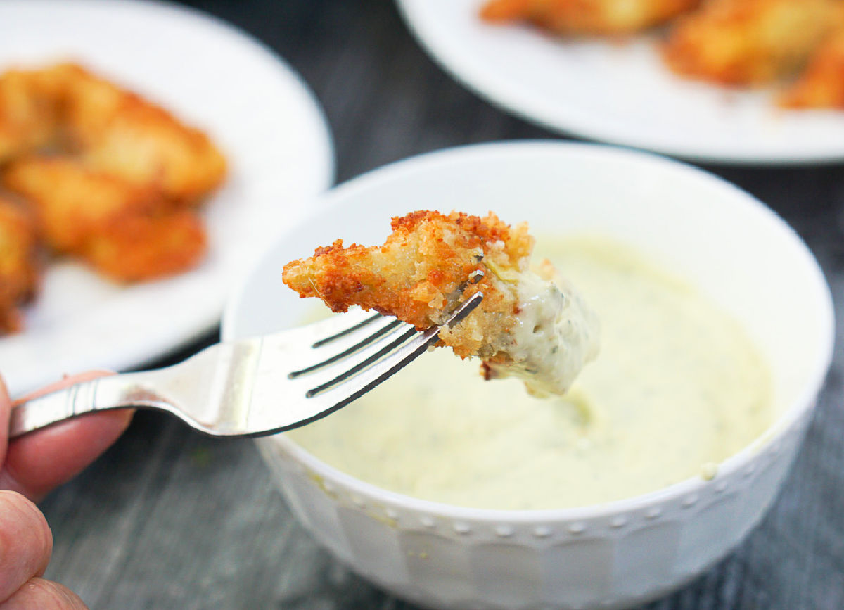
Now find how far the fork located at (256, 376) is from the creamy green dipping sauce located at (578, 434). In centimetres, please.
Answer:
8.2 cm.
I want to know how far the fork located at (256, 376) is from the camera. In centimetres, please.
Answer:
29.7 cm.
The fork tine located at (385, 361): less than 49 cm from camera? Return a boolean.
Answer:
True
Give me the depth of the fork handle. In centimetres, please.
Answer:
30.3 cm.
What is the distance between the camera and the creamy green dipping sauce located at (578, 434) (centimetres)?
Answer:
32.4 cm.
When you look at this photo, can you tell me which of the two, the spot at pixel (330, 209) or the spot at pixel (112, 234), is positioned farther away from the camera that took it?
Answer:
The spot at pixel (112, 234).
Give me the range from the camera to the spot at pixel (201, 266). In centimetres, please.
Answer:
43.7 cm.
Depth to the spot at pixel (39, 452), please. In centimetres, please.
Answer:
31.3 cm.
